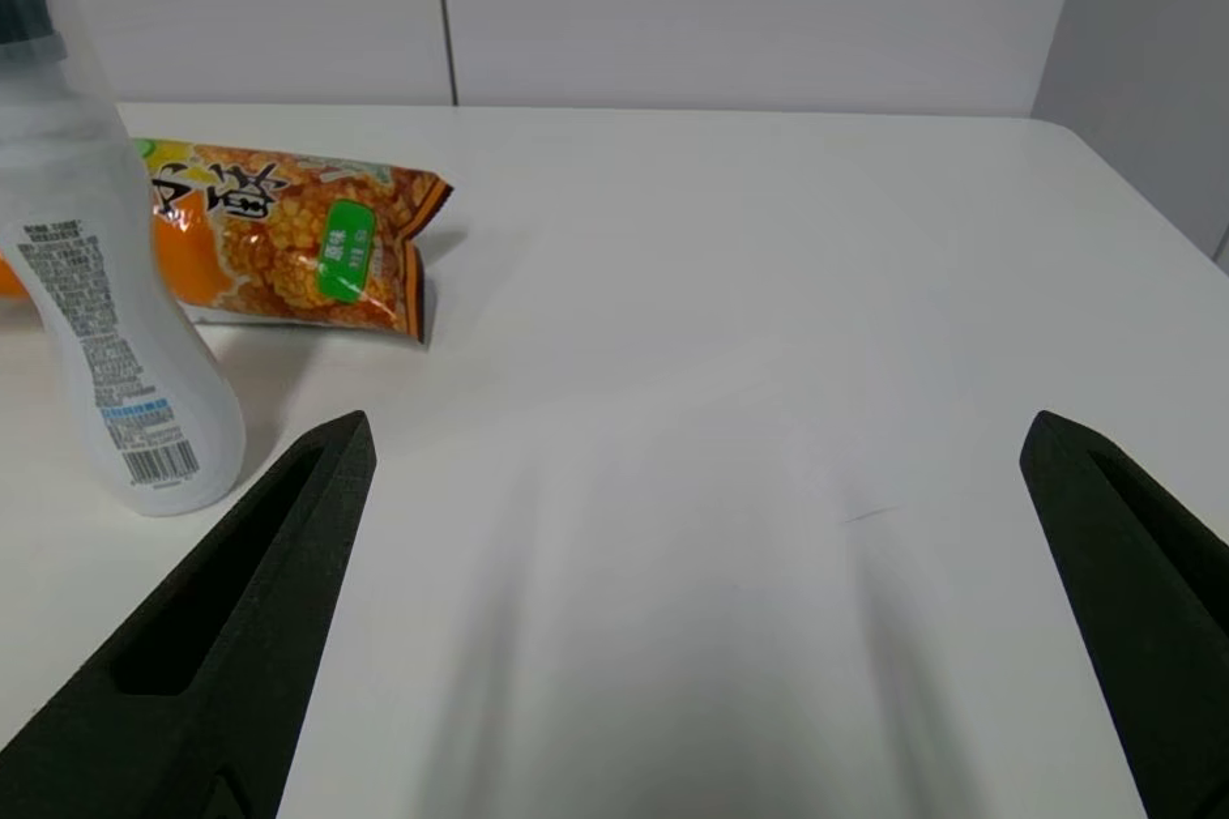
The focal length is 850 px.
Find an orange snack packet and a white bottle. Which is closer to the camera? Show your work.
Orange snack packet: at (289, 240), depth ≈ 33.8 cm
White bottle: at (107, 314), depth ≈ 23.6 cm
Depths: 23.6 < 33.8
Answer: white bottle
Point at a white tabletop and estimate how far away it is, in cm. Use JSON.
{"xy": [772, 302], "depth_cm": 39.5}
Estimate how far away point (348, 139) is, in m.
0.540
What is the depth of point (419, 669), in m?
0.250
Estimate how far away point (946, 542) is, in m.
0.286
